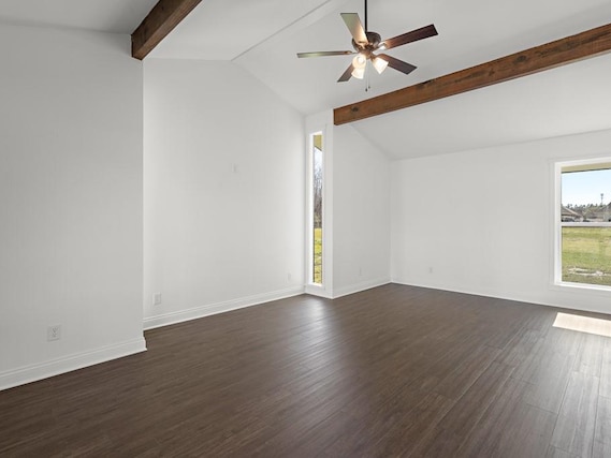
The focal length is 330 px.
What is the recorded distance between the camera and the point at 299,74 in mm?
4661

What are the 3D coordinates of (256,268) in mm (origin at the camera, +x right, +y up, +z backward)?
(-745, -602, -5037)

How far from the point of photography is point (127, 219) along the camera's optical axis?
3256 mm

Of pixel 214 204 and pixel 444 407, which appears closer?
pixel 444 407

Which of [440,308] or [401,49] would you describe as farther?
[440,308]

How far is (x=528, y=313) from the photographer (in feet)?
14.5

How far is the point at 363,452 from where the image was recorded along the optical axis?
183 cm

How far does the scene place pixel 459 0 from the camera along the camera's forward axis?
301 centimetres

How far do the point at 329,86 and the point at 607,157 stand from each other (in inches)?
158

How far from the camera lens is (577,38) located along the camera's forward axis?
309cm

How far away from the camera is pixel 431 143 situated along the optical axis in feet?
18.6

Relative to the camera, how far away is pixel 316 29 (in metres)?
3.72

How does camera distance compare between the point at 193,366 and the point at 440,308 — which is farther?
the point at 440,308

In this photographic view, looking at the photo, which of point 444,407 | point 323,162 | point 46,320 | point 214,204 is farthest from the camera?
point 323,162

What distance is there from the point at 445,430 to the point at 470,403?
0.41 m

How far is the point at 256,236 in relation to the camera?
5029mm

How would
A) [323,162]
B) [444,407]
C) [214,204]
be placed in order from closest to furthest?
[444,407] < [214,204] < [323,162]

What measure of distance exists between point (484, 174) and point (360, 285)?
9.43 feet

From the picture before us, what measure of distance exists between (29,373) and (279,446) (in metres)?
2.26

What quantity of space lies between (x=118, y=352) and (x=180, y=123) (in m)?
2.69

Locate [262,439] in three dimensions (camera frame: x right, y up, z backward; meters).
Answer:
(-0.25, -1.25, -1.96)

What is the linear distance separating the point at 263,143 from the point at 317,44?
1662mm

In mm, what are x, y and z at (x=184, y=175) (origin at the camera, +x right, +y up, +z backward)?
(-1527, 680, -4216)
